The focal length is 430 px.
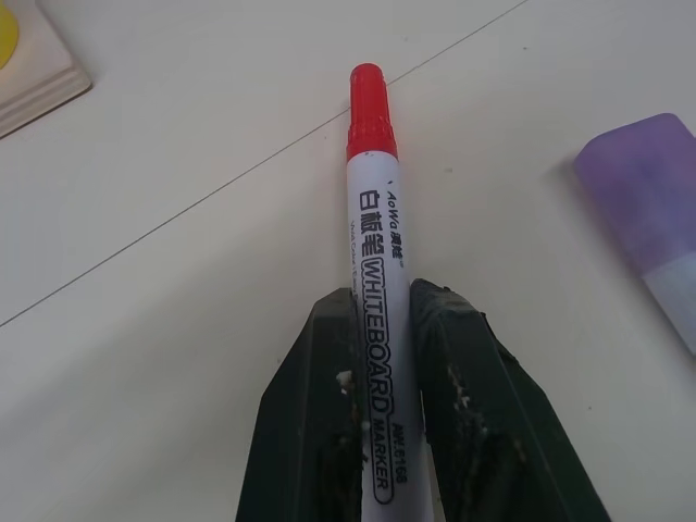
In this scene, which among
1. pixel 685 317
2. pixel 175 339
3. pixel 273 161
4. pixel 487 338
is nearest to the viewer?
pixel 487 338

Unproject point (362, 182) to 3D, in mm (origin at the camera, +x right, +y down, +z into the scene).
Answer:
(4, -21, 110)

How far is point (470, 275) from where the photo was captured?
113mm

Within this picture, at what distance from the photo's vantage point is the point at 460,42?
149 millimetres

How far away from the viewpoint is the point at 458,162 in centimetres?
12.8

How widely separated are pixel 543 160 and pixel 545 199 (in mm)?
14

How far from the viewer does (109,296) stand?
0.12 metres

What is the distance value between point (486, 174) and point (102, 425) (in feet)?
0.41

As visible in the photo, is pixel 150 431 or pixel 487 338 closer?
pixel 487 338

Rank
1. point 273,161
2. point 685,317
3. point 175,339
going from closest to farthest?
point 685,317 → point 175,339 → point 273,161

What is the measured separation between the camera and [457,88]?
0.14 m

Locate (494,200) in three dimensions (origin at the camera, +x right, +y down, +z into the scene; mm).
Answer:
(41, -18, 121)

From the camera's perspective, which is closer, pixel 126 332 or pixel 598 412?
pixel 598 412

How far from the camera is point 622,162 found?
0.346 feet

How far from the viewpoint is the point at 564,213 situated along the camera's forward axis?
11.8 centimetres

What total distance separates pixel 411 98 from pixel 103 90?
0.12 meters

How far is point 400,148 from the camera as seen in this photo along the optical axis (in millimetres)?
133

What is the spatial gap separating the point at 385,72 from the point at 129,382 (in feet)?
0.41

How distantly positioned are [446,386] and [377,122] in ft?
0.25

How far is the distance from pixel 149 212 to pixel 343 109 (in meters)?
0.07

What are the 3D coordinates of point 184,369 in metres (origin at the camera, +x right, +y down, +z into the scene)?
(-0.043, 0.028, 0.112)

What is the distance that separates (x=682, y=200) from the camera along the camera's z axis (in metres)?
0.10

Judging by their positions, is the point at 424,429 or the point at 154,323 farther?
the point at 154,323
